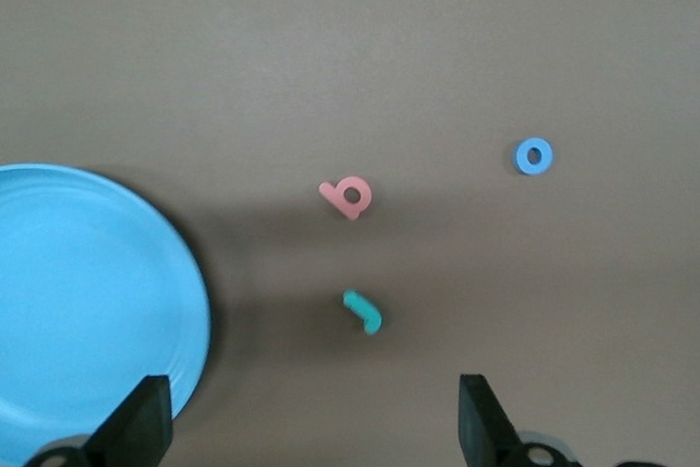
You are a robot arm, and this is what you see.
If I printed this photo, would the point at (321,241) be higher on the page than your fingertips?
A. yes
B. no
A
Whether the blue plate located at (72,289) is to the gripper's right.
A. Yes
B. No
B
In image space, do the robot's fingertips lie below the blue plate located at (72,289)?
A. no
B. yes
B
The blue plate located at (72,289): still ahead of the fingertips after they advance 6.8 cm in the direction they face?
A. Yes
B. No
A
